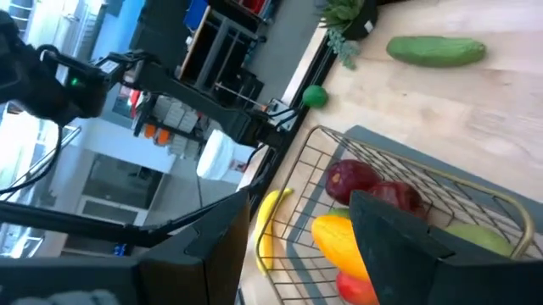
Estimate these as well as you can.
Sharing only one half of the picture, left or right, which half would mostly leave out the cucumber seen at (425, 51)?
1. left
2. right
1.
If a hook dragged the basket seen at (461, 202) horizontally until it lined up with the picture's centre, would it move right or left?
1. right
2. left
2.
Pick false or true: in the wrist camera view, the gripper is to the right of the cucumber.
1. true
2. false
2.
